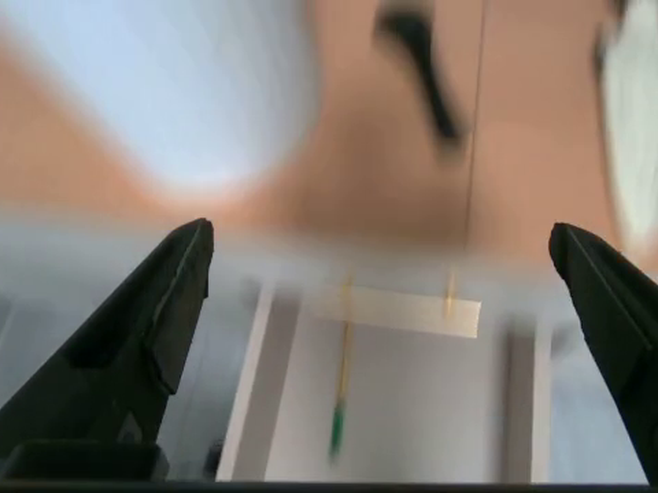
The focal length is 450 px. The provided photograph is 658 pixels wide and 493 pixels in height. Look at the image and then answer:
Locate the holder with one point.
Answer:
(176,81)

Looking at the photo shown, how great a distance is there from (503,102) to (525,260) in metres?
0.116

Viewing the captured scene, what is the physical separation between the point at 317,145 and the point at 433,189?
0.278ft

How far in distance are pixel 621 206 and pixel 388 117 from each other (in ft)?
0.509

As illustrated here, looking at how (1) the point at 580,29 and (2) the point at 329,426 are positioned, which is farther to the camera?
(2) the point at 329,426

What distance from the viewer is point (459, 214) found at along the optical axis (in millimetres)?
271

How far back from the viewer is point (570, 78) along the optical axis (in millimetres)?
297

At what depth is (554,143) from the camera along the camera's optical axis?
279mm

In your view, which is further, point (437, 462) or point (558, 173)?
point (437, 462)

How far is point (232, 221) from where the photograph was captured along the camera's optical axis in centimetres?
29.7

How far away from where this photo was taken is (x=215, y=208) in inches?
11.89

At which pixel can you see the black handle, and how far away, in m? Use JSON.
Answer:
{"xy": [421, 76], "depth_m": 0.311}

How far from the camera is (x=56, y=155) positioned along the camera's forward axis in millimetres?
349

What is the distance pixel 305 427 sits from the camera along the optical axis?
23.51 inches

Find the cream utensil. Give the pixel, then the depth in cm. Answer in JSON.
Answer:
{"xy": [642, 123], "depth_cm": 26.7}

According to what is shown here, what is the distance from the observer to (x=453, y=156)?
28.7cm

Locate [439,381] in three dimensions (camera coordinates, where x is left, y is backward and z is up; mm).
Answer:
(-146, -582, -178)

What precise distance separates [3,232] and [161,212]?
0.449 feet

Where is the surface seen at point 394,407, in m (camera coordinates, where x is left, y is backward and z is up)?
(-0.088, -0.597, -0.216)

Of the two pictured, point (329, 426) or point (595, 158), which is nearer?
point (595, 158)
